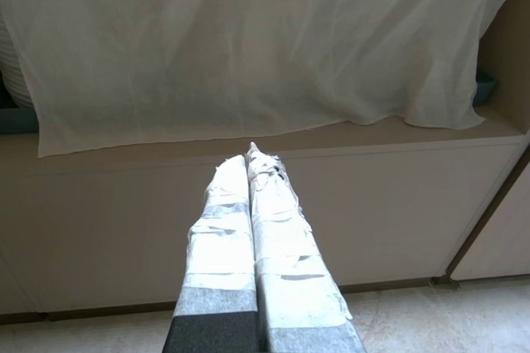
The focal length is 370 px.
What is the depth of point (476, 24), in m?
0.508
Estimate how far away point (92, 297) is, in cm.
73.6
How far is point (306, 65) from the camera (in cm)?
54.3
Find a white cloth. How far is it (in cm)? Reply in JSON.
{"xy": [169, 57], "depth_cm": 52.6}
